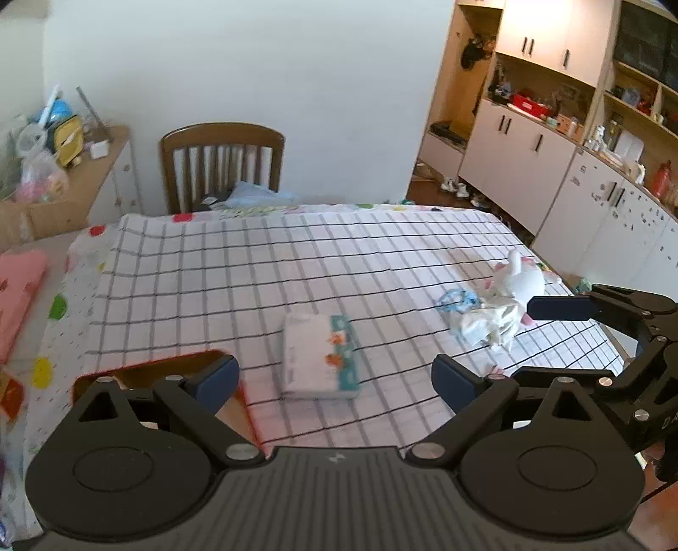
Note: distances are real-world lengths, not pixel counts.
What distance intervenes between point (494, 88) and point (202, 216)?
2670 mm

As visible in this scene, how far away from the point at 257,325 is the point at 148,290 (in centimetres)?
17.8

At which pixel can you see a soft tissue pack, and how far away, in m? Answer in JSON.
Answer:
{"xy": [320, 357], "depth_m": 0.359}

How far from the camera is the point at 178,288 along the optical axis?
0.426m

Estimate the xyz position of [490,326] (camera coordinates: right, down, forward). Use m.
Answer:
(0.238, 0.066, 0.445)

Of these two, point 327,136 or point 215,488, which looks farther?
point 327,136

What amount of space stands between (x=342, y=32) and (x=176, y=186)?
860mm

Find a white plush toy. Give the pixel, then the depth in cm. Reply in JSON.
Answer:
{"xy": [523, 280], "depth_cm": 46.2}

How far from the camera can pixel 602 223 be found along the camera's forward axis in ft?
4.887

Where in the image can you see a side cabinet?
[64, 178]

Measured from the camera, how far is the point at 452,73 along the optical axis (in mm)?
2529

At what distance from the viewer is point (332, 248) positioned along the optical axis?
556 mm

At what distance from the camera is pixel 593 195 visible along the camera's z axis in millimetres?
1516

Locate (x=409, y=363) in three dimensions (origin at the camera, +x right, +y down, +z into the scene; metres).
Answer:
(0.096, 0.105, 0.397)

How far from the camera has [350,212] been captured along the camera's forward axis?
0.656 m

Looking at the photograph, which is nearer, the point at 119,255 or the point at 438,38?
the point at 119,255

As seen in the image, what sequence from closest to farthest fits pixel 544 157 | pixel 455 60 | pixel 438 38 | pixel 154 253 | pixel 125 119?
pixel 154 253
pixel 125 119
pixel 438 38
pixel 544 157
pixel 455 60

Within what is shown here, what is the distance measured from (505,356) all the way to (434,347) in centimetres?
12.3

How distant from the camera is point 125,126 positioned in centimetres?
84.4

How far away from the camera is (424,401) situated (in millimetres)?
357

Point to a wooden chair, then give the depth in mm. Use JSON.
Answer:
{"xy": [223, 163], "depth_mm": 1074}
